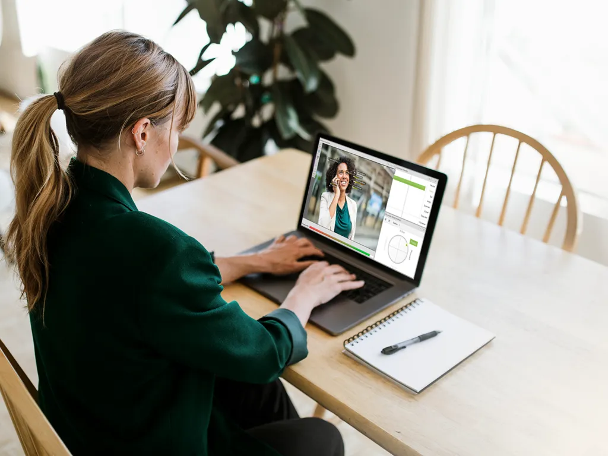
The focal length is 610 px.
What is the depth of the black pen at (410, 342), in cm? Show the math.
Opposite edges: (381, 353), (441, 331)
Physical size across the line of sight: about 12.0 cm
Apparent size = sqrt((441 - 381)^2 + (353 - 331)^2) = 64 px
Distance from the camera = focal length * physical size / apparent size = 610 * 12.0 / 64 = 114.4 cm
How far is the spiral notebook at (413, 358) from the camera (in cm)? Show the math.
Opposite edges: (344, 346), (493, 335)
Physical size across the line of sight: about 28.4 cm
Apparent size = sqrt((493 - 344)^2 + (346 - 335)^2) = 149 px
Distance from the camera = focal length * physical size / apparent size = 610 * 28.4 / 149 = 116.3 cm
